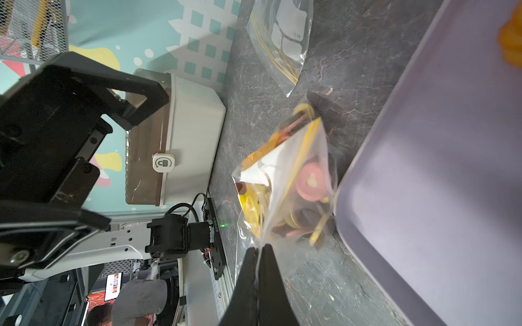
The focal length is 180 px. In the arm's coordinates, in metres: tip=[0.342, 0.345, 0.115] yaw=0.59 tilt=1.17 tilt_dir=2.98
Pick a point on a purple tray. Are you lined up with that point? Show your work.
Purple tray: pixel (428, 209)
Spot straight below the gripper: (368, 242)
Offset right in the picture ≈ 0.040 m
Offset up in the picture ≈ 0.025 m
Picture right, in the arm's axes = (cos(yaw), sin(yaw)) = (cos(0.59), sin(0.59)) = (0.831, 0.556)
Picture up, in the arm's axes = (-sin(yaw), cos(yaw)) = (-0.556, 0.831)
Move = offset right · picture right + offset up · picture up = 0.040 · (0.831, 0.556) + 0.025 · (-0.556, 0.831) = (0.019, 0.043) m
New position = tip + move = (0.342, 0.345) + (0.019, 0.043) = (0.361, 0.388) m
Distance to move = √(0.019² + 0.043²) = 0.047 m
Lined up (within 0.02 m)? 0.047 ≥ 0.02, so no
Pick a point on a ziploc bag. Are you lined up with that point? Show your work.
Ziploc bag: pixel (280, 22)
Spot straight below the gripper: (368, 242)
Offset right in the picture ≈ -0.053 m
Offset up in the picture ≈ 0.224 m
Picture right, in the arm's axes = (cos(yaw), sin(yaw)) = (cos(0.59), sin(0.59)) = (0.831, 0.556)
Picture up, in the arm's axes = (-sin(yaw), cos(yaw)) = (-0.556, 0.831)
Move = offset right · picture right + offset up · picture up = -0.053 · (0.831, 0.556) + 0.224 · (-0.556, 0.831) = (-0.169, 0.157) m
New position = tip + move = (0.342, 0.345) + (-0.169, 0.157) = (0.173, 0.502) m
Distance to move = √((-0.169)² + 0.157²) = 0.231 m
Lined up (within 0.02 m)? 0.231 ≥ 0.02, so no
